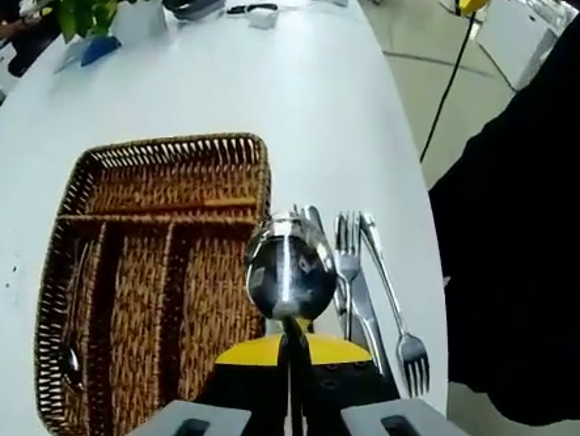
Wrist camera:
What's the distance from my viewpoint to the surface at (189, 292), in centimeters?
25.7
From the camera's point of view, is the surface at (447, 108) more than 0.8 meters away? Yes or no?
Yes
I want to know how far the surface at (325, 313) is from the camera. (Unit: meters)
0.254
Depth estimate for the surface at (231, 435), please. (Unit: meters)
0.050
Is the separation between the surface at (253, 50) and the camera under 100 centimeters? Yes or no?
Yes
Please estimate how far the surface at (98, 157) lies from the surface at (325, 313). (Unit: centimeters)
33.4
